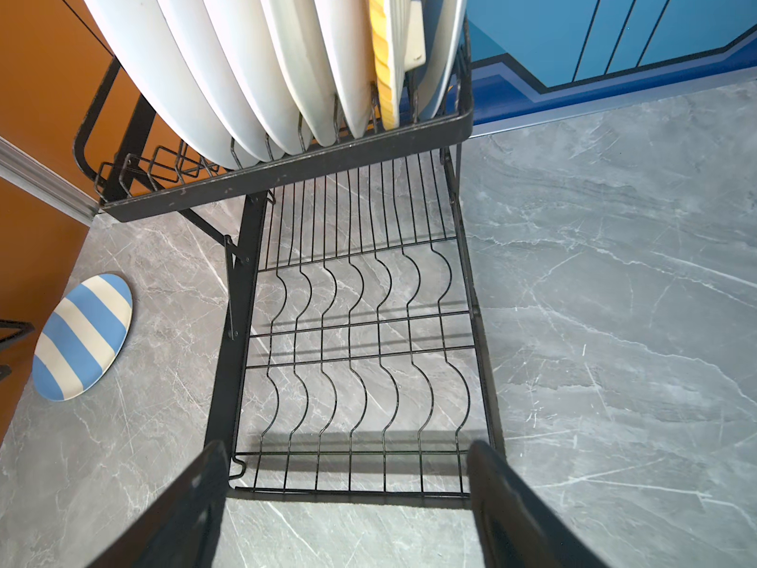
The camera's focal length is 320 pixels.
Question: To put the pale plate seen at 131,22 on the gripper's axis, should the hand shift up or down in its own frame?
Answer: up

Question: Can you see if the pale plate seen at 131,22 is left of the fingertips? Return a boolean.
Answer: true

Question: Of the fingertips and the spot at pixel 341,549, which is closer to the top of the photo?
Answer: the fingertips

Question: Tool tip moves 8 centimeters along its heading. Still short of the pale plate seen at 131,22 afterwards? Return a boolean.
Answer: true

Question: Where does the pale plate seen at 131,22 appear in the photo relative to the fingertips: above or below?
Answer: above

